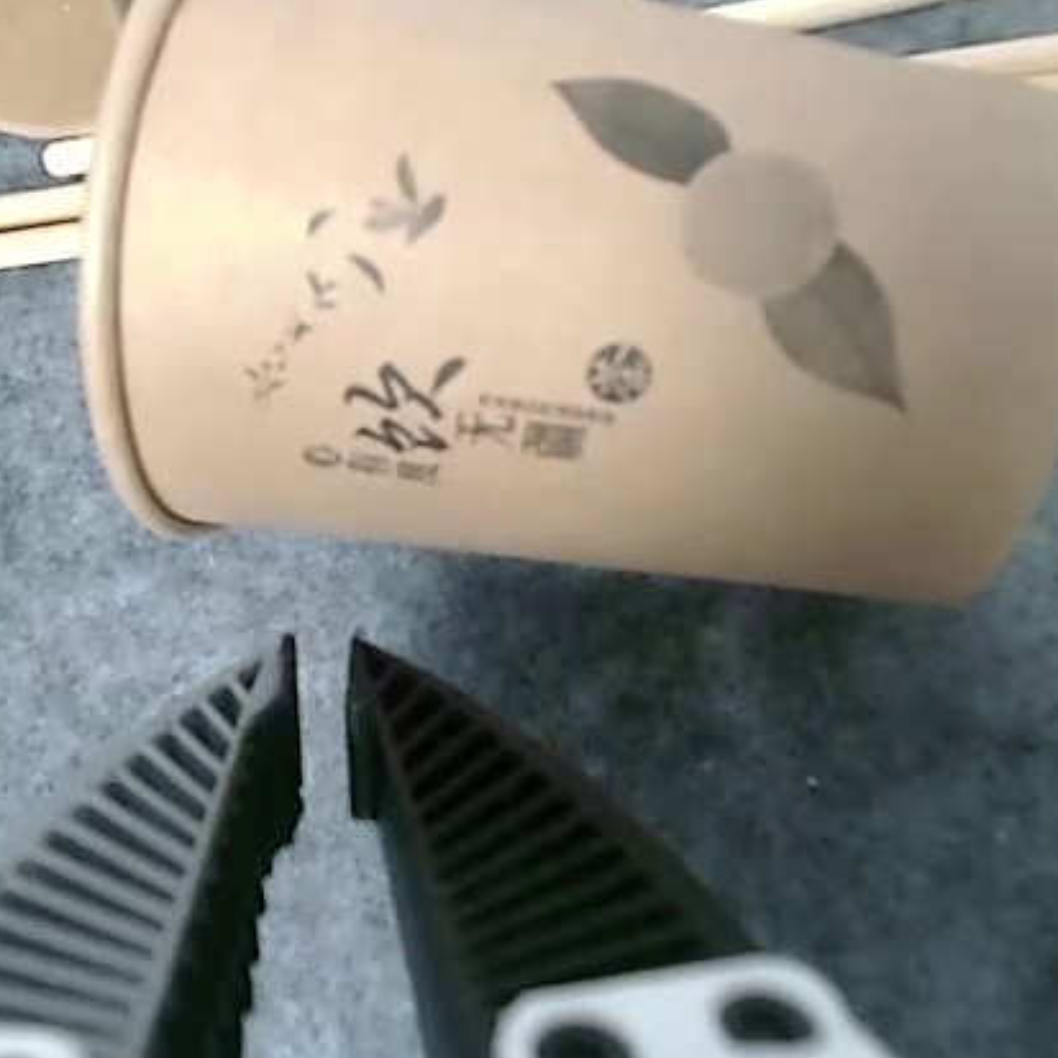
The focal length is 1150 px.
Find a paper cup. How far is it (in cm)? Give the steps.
Location: (603, 311)
Endpoints: (519, 554), (650, 3)
Apparent size = √((650 − 519)² + (554 − 3)²) = 566 px
Physical size ≈ 4.9 cm
Distance from the camera = focal length × physical size ÷ apparent size = 1150 × 4.9 ÷ 566 = 10.0 cm
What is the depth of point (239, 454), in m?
0.10
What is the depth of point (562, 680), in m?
0.14
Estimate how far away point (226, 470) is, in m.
0.10
